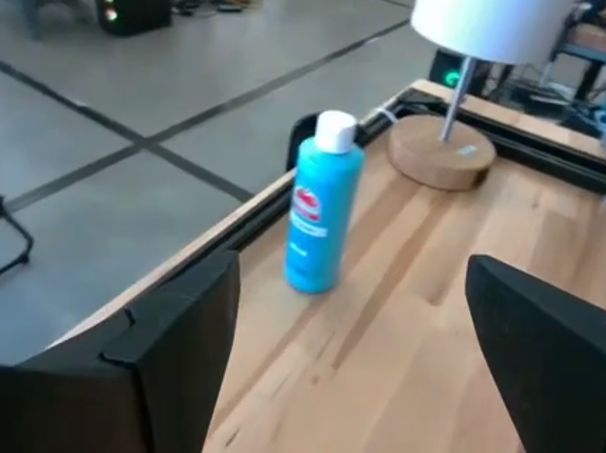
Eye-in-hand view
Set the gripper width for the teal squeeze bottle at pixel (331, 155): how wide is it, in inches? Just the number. 1.8
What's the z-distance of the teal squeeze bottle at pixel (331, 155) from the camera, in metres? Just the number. 0.335
